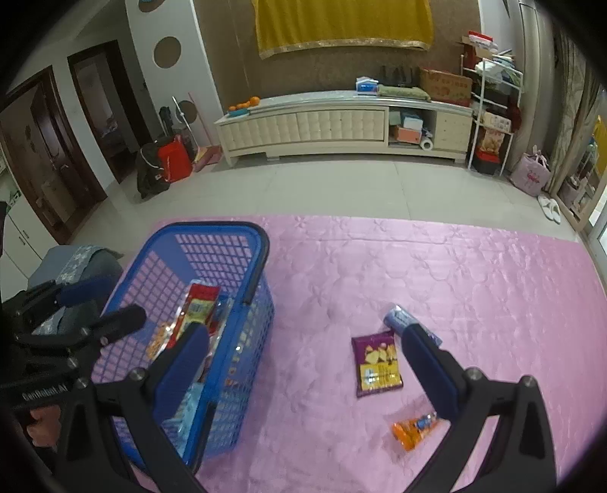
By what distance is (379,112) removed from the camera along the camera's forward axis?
112.7 cm

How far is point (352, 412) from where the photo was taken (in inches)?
8.39

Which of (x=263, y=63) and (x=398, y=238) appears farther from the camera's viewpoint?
(x=263, y=63)

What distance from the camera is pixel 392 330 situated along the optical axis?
26.6 centimetres

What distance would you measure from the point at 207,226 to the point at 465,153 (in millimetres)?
1663

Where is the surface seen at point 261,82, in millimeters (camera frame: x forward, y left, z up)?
(1355, 315, 1310)

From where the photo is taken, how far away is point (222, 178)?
149.7 cm

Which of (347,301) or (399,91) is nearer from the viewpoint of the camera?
(347,301)

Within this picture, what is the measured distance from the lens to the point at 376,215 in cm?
103.4

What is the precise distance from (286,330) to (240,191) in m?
1.206

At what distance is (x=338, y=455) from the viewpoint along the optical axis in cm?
18.1

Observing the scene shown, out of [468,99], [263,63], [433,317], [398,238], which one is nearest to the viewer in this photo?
[433,317]

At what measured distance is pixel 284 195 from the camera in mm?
1235

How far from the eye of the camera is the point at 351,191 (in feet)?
3.849

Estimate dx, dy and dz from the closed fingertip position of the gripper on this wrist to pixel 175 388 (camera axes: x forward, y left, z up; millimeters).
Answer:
(-60, 50, -13)

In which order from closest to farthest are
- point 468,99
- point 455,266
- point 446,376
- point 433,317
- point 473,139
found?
point 446,376
point 433,317
point 455,266
point 468,99
point 473,139

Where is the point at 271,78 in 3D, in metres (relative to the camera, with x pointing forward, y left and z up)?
(1.320, 0.236, 1.319)

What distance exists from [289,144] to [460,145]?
1.159 m

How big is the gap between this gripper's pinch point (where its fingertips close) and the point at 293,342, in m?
0.166

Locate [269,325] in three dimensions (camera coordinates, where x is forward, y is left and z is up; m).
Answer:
(0.298, 0.046, -0.090)

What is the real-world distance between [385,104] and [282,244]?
121.5cm

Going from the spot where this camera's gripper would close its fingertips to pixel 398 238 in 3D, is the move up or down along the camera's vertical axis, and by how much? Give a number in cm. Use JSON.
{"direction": "up", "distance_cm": 6.8}

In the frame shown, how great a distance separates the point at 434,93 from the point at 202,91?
5.525ft

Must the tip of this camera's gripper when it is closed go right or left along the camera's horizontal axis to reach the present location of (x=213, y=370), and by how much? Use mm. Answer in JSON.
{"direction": "left", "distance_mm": 67}

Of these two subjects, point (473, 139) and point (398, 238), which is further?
point (473, 139)

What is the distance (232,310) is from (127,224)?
1.818 meters

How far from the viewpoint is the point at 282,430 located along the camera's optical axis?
0.209m
